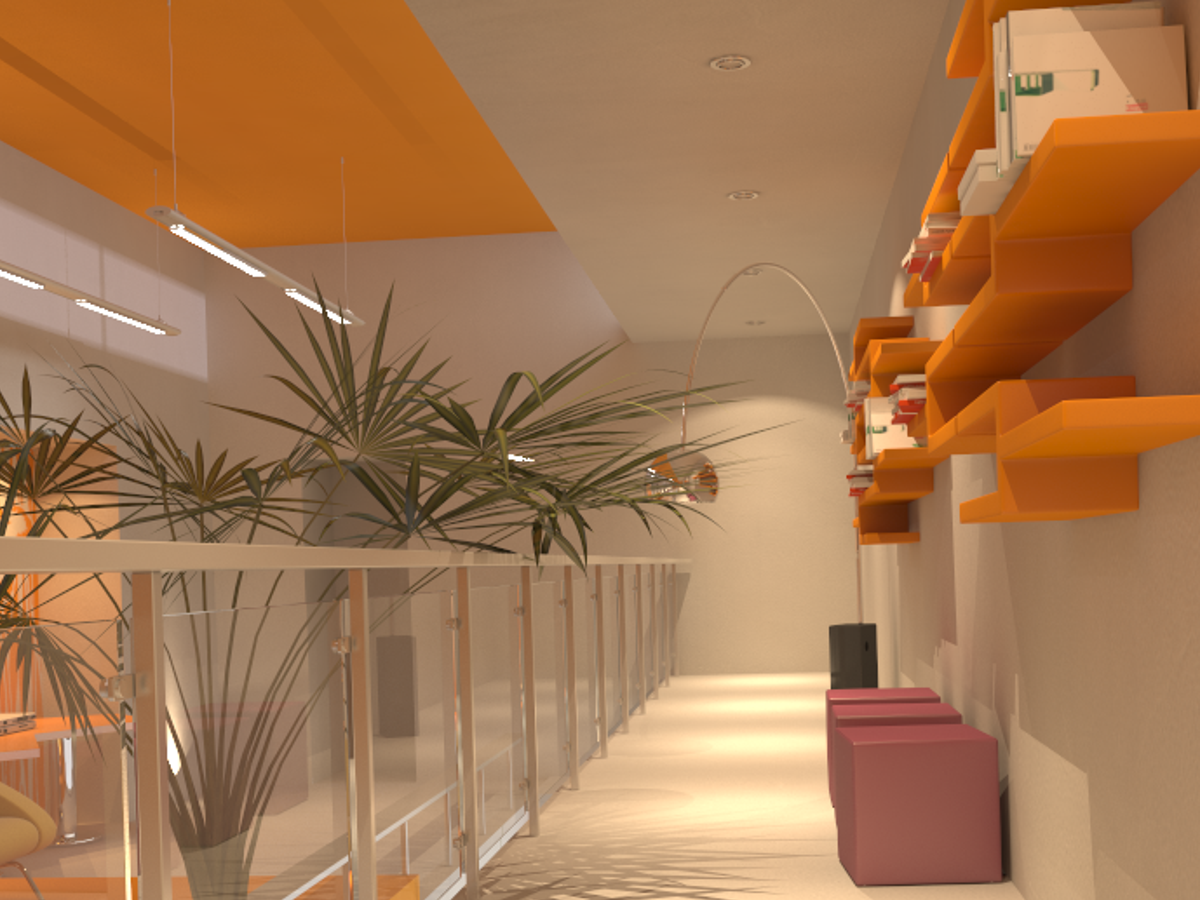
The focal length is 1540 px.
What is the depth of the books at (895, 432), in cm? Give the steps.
Endpoints: (866, 439), (918, 439)
Actual size ≈ 18.8 cm
Size in the image = 918 − 866 = 52 px
Distance = focal length × actual size / size in the image = 1540 × 18.8 / 52 = 556.8 cm
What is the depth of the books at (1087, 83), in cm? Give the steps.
Endpoints: (995, 88), (1186, 88)
Actual size ≈ 27.7 cm
Size in the image = 1186 − 995 = 191 px
Distance = focal length × actual size / size in the image = 1540 × 27.7 / 191 = 223.3 cm
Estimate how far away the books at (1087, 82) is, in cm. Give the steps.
Endpoints: (995, 90), (1181, 90)
Actual size ≈ 26.1 cm
Size in the image = 1181 − 995 = 186 px
Distance = focal length × actual size / size in the image = 1540 × 26.1 / 186 = 216.1 cm
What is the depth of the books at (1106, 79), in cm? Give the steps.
Endpoints: (1009, 90), (1187, 91)
Actual size ≈ 24.6 cm
Size in the image = √((1187 − 1009)² + (91 − 90)²) = 178 px
Distance = focal length × actual size / size in the image = 1540 × 24.6 / 178 = 212.8 cm
